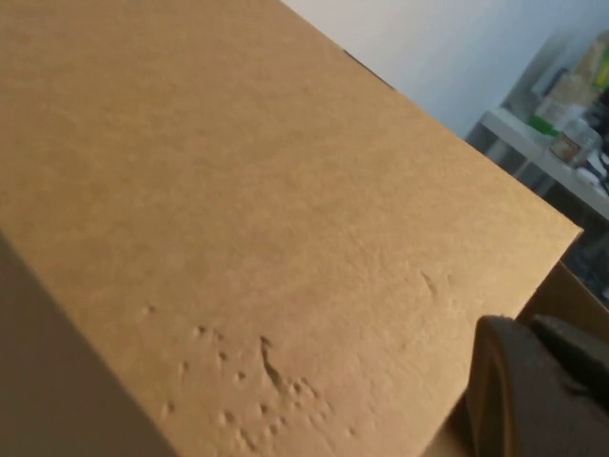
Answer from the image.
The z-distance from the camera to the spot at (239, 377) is 17.5 centimetres.
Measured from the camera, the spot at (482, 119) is 119.1 centimetres away.
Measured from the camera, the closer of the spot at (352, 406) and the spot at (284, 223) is the spot at (352, 406).
